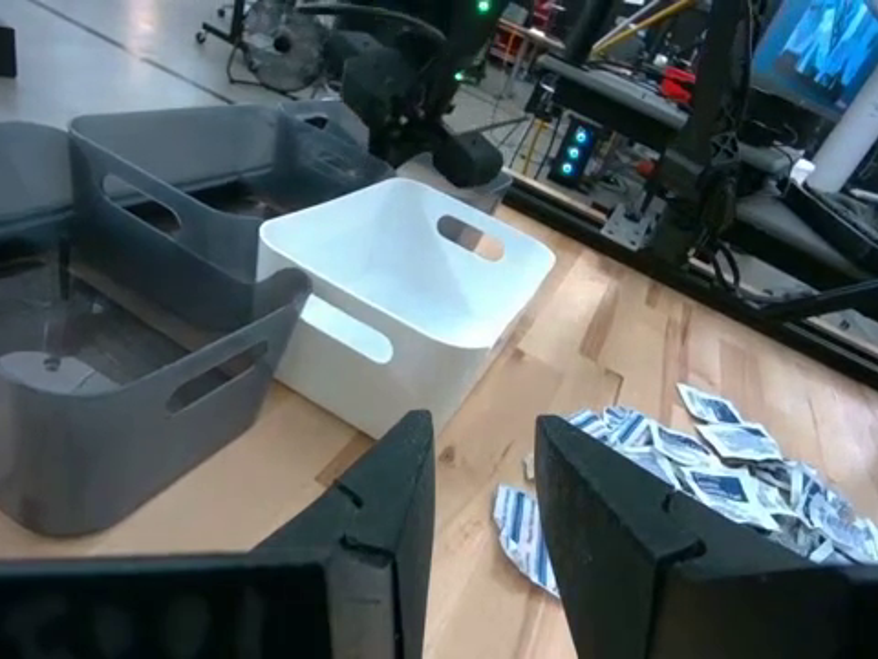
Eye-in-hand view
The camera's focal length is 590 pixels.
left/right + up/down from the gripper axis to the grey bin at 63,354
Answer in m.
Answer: 0.227 metres to the left / 0.074 metres down
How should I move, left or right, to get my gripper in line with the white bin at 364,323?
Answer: Left
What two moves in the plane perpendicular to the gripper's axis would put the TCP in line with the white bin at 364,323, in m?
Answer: 0.047 metres to the left / 0.043 metres down
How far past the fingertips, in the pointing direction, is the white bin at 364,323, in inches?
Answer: 7.3 inches
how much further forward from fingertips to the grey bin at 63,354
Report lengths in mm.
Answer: 217 millimetres
